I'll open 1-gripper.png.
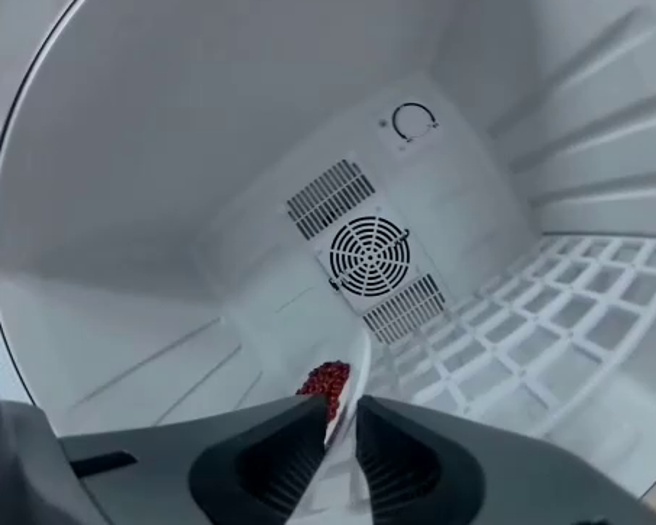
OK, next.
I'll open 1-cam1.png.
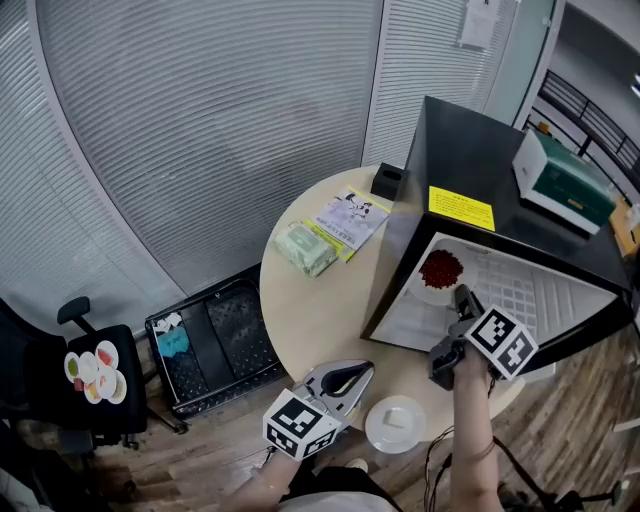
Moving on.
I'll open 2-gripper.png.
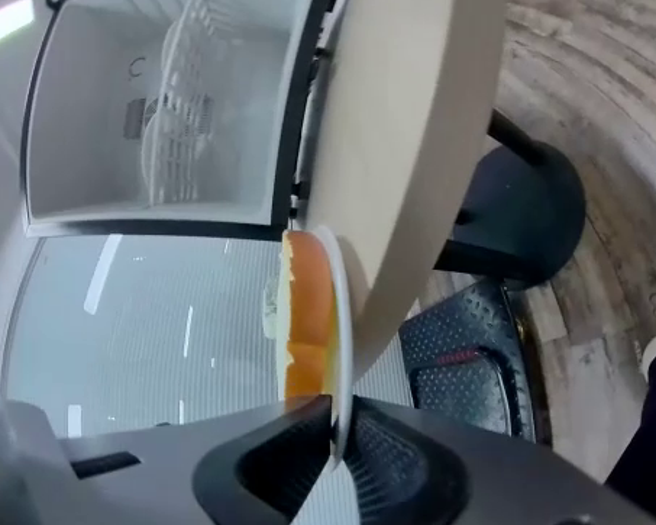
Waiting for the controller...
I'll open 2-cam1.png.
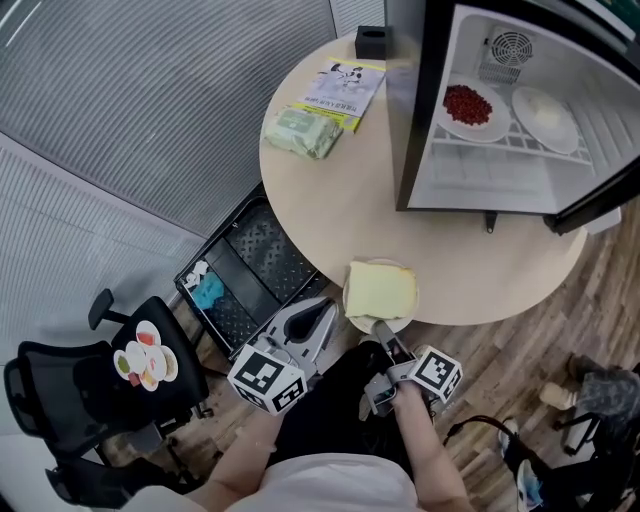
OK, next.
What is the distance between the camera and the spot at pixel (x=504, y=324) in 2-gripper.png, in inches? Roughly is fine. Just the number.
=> 21
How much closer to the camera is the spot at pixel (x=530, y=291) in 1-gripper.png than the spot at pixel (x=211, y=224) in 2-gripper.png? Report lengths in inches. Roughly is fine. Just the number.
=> 5
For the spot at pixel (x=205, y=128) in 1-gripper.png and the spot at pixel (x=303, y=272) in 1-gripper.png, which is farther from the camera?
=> spot at pixel (x=303, y=272) in 1-gripper.png
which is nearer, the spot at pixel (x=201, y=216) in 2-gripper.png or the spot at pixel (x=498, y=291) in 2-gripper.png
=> spot at pixel (x=201, y=216) in 2-gripper.png
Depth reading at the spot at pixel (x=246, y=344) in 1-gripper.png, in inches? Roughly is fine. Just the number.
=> 9
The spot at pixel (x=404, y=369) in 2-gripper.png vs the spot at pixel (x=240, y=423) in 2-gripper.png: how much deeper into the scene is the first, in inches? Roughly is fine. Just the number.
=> 33
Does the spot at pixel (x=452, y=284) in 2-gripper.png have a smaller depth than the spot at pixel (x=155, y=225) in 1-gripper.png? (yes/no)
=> No.
